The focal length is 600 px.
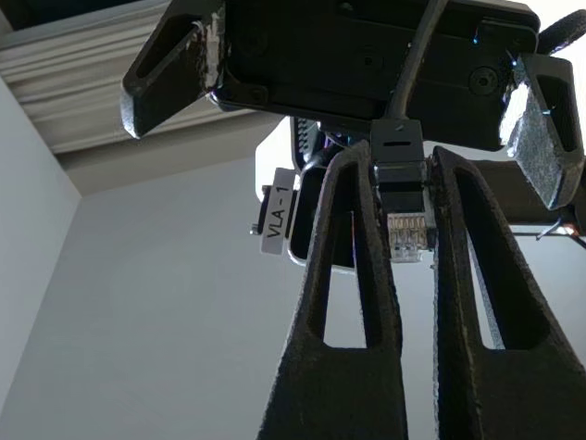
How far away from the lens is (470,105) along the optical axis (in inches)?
8.36

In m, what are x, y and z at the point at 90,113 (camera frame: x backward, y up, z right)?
(-3.188, 0.559, -1.050)

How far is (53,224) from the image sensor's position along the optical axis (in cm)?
316.2

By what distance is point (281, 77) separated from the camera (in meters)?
0.231

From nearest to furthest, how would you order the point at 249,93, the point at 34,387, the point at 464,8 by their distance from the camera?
1. the point at 464,8
2. the point at 249,93
3. the point at 34,387

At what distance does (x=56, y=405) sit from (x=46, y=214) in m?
1.075

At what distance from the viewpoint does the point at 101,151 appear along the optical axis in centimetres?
332.5

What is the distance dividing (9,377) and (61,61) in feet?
4.936

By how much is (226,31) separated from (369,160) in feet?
0.410

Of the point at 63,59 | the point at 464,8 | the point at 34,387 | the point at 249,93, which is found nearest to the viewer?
the point at 464,8

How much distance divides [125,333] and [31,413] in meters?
0.442

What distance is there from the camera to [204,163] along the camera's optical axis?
326.4cm

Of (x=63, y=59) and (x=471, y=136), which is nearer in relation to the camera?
(x=471, y=136)

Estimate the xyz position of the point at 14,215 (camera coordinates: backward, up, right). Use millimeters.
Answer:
(-2920, 27, -1296)

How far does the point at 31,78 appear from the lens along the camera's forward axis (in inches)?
121.62

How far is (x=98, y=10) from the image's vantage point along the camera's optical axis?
2.996m

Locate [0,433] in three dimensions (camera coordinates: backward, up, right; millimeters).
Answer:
(-2428, -812, -1109)

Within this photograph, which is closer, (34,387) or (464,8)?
(464,8)

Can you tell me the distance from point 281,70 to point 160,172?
317.8cm

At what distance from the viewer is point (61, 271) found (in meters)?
3.031

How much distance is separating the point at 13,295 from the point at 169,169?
98.1 cm

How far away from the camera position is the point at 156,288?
2.729 metres
